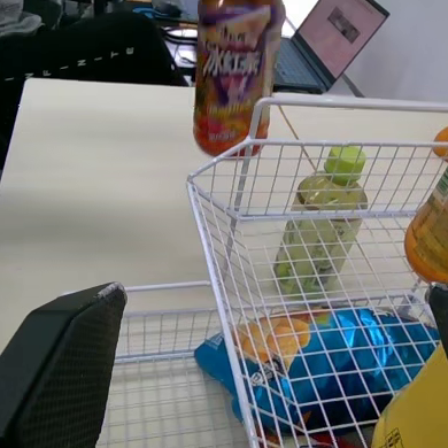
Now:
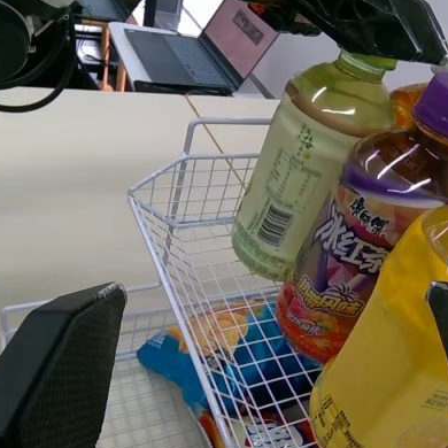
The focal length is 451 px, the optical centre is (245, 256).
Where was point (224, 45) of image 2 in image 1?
[317, 44]
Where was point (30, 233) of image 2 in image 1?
[104, 223]
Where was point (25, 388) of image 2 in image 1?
on the gripper
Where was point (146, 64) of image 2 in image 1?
hidden
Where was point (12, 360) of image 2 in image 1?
on the gripper
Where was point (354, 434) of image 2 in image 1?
out of view
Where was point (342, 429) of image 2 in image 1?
out of view
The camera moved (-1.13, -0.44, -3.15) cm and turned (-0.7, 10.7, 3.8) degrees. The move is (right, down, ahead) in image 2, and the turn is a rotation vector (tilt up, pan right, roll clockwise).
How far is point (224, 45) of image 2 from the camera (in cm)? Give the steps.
Same point in image 1: (317, 44)
Lens distortion: small
With the camera's turn undone = (317, 44) rotated by (0.7, -10.7, -3.8) degrees = (218, 38)
Disparity in y = 38 - 45 = -7 px, too small to triangulate
Depth ~ 116.0 cm
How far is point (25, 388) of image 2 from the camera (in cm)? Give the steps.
Same point in image 1: it moves with the camera, so can't triangulate
Depth ~ 6.1 cm
